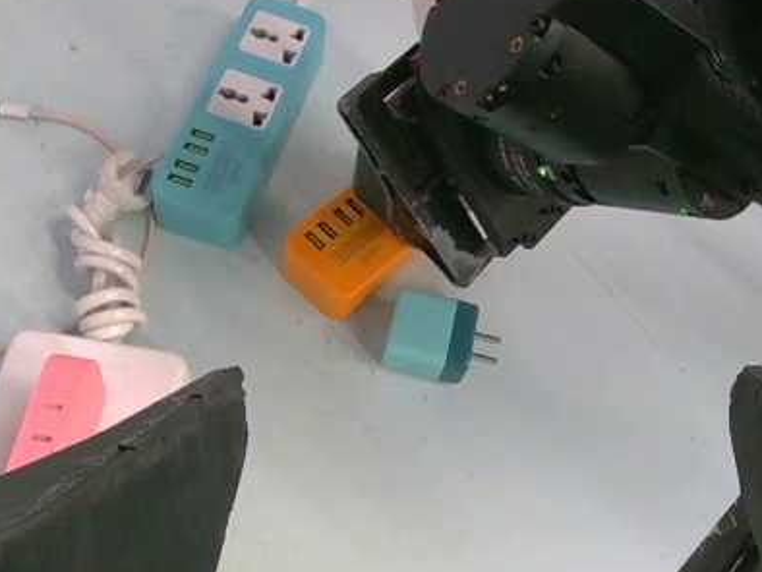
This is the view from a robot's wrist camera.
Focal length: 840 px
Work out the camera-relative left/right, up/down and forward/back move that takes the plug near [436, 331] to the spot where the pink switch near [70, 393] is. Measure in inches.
left: 5.2 / down: 0.7 / back: 4.7
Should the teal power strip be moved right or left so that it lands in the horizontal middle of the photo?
right
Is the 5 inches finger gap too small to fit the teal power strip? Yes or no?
no
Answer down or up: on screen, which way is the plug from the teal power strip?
down
